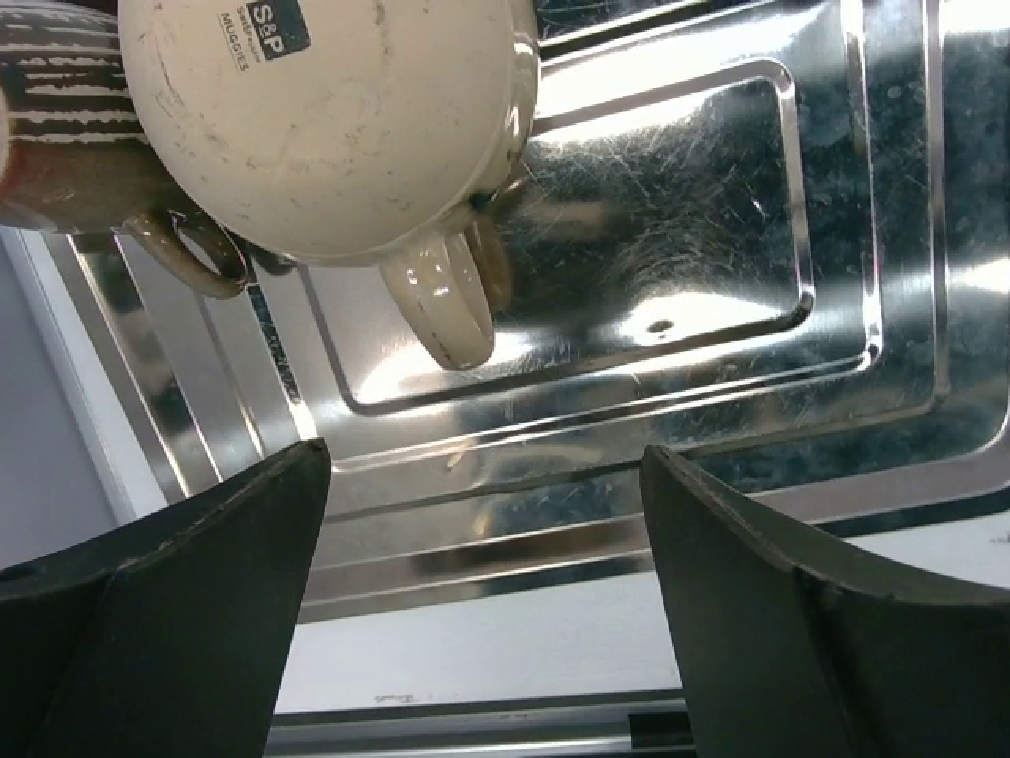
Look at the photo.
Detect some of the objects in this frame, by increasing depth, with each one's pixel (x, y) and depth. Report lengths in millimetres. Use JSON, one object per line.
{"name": "white ceramic mug", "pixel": [316, 131], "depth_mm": 130}
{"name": "brown ceramic mug", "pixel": [76, 157], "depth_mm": 153}
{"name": "silver metal tray", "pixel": [766, 242], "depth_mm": 213}

